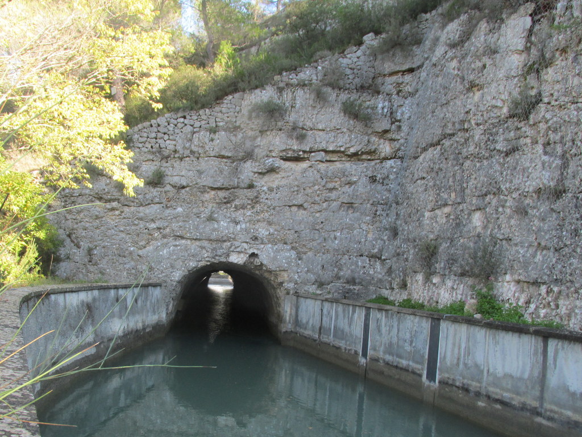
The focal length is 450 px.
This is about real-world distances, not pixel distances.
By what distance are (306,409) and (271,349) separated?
15.5 ft

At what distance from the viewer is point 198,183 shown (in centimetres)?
1310

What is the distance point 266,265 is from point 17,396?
10.5 meters

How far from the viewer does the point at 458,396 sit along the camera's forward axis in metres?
6.80

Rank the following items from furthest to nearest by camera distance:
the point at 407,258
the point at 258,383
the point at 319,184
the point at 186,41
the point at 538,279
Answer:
1. the point at 186,41
2. the point at 319,184
3. the point at 407,258
4. the point at 258,383
5. the point at 538,279

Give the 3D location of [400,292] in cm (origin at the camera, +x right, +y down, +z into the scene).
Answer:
(273, 183, 1117)

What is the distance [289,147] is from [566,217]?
313 inches

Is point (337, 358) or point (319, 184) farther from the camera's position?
point (319, 184)

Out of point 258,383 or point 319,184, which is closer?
point 258,383

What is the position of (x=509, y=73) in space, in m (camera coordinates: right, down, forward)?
(4.24, -2.81, 8.73)

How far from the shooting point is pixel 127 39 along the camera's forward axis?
10.0m

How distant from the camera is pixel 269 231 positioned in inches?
504

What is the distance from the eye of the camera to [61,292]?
685 cm

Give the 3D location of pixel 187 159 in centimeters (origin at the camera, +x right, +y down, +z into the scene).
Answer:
(-305, -176, 1330)

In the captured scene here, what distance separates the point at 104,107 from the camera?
1014 cm

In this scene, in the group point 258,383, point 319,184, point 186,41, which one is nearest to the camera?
point 258,383

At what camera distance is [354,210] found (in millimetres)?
12773

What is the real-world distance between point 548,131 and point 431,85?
463 cm

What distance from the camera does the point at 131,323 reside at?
10.3 m

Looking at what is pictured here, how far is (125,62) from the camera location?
980cm

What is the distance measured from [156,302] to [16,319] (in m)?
8.22

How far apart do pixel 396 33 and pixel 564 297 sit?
951 centimetres

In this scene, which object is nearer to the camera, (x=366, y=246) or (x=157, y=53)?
(x=157, y=53)
